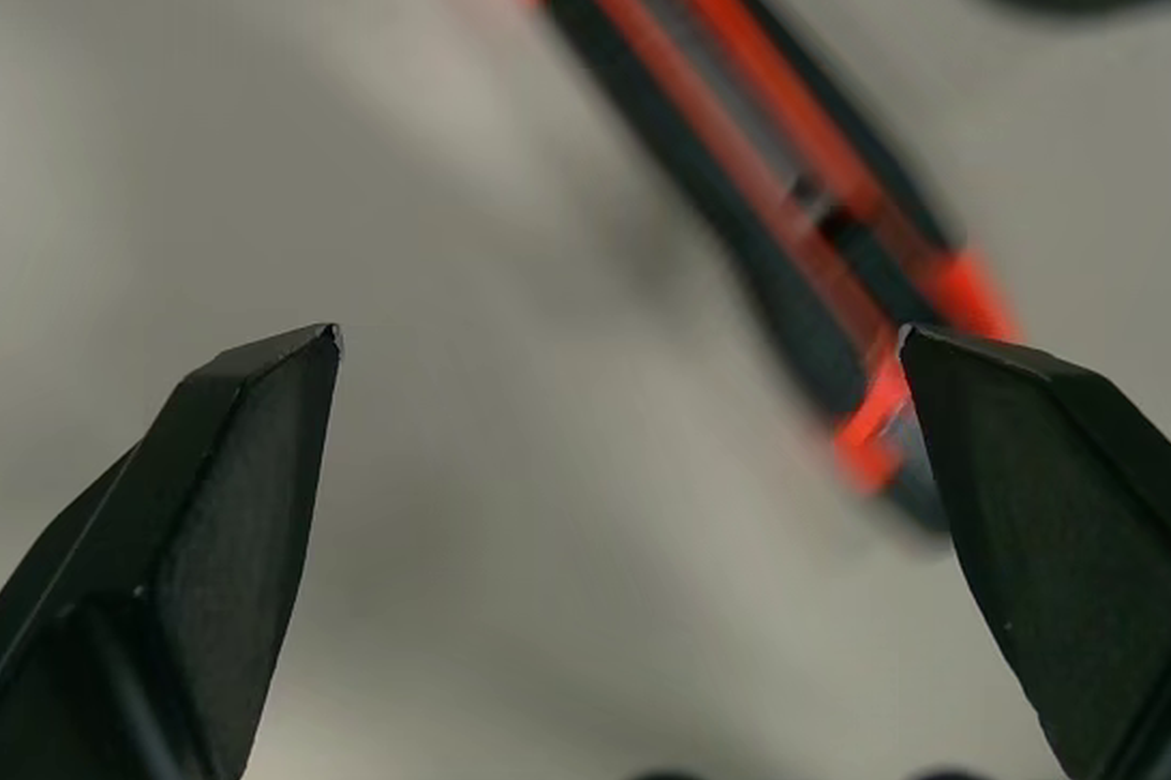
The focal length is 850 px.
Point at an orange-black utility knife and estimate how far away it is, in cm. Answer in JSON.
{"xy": [843, 253], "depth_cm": 11.1}
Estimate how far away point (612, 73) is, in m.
0.111
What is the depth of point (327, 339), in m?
0.104
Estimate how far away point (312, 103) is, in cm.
11.2
